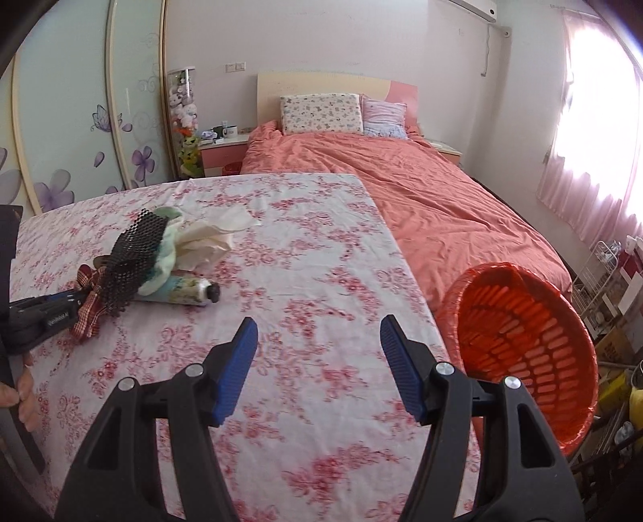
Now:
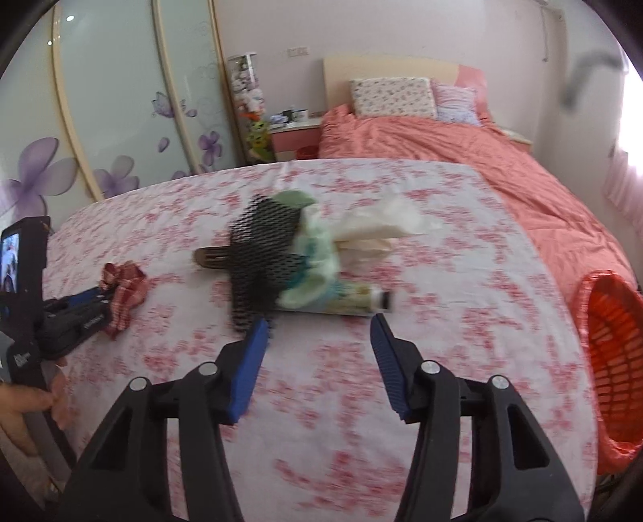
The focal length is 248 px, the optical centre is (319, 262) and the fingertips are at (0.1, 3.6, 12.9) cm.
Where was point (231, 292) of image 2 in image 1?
[109, 287]
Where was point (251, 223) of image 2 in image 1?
[134, 233]
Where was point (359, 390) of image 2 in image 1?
[184, 361]
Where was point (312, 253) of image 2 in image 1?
[158, 253]
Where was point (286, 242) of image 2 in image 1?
[154, 247]
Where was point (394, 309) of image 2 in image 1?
[224, 300]
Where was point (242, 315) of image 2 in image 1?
[115, 304]
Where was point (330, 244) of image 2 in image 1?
[171, 245]
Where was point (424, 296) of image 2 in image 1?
[254, 290]
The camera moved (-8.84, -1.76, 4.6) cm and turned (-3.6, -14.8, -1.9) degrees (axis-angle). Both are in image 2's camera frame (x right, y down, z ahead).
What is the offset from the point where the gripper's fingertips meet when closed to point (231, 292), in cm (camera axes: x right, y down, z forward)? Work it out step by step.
Match in image 1: (109, 287)
Lens distortion: too large to triangulate
Depth ≈ 18.4 cm
Right of the camera ≈ -6.9 cm
Down from the camera ≈ 2.3 cm
From the fingertips = (right, down, depth) - fingertips = (-6.9, 2.3, 18.4) - (0.1, 3.6, 12.9) = (-7.0, -1.3, 5.5) cm
Between the fingers? no
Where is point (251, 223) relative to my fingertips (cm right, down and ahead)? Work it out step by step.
Match in image 1: (134, 233)
Lens distortion: too large to triangulate
Depth ≈ 22.8 cm
Right of the camera ≈ -6.5 cm
Down from the camera ≈ -3.7 cm
From the fingertips = (right, down, depth) - fingertips = (-6.5, -3.7, 22.8) - (0.1, 3.6, 12.9) = (-6.6, -7.3, 9.9) cm
Between the fingers? no
